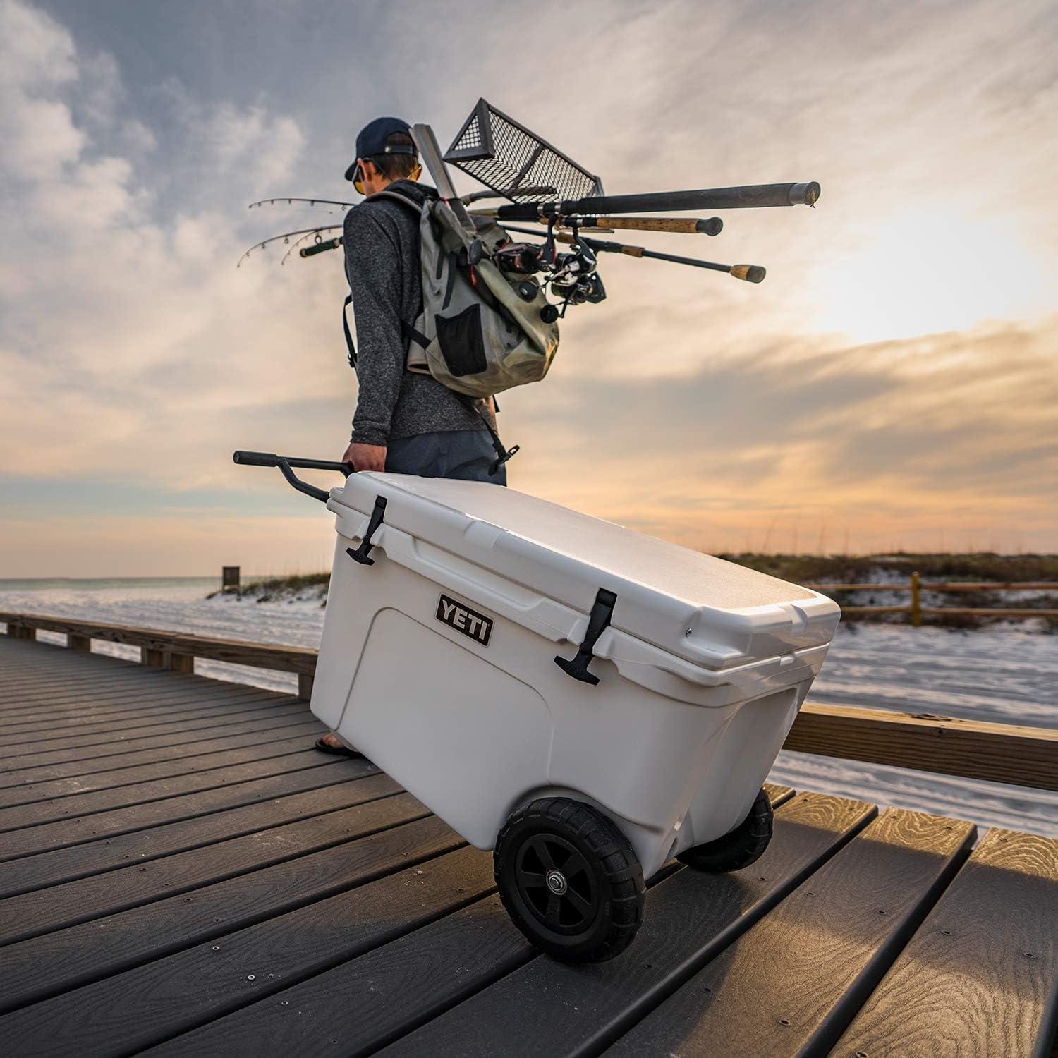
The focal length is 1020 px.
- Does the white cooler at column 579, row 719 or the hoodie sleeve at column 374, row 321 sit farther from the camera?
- The hoodie sleeve is deeper.
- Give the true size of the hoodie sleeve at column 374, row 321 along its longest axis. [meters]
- I'd guess 0.494 m.
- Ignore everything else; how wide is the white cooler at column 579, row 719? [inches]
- 29.1 in, roughly.
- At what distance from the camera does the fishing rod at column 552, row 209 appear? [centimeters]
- Close to 229.5 cm.
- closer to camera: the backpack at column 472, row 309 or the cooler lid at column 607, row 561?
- That would be the cooler lid.
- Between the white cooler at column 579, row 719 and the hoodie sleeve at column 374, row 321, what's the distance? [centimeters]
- 102.6 cm or so.
